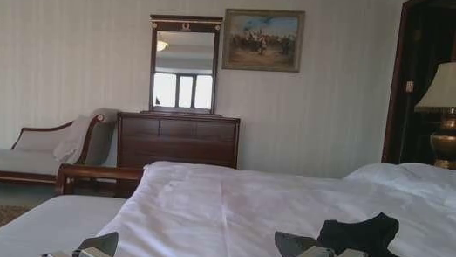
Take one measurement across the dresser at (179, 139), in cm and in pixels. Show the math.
Actual size ≈ 111.3 cm
Edges: (119, 139), (237, 139)
Size in the image = 237 - 119 = 118 px
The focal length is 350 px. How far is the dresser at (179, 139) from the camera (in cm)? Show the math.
Distance from the camera = focal length × actual size / size in the image = 350 × 111.3 / 118 = 330.1 cm
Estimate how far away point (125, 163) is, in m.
3.289
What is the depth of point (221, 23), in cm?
350.3
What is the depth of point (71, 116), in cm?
375.4
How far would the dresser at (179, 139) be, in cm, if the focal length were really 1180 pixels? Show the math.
Distance from the camera = focal length × actual size / size in the image = 1180 × 111.3 / 118 = 1113.0 cm
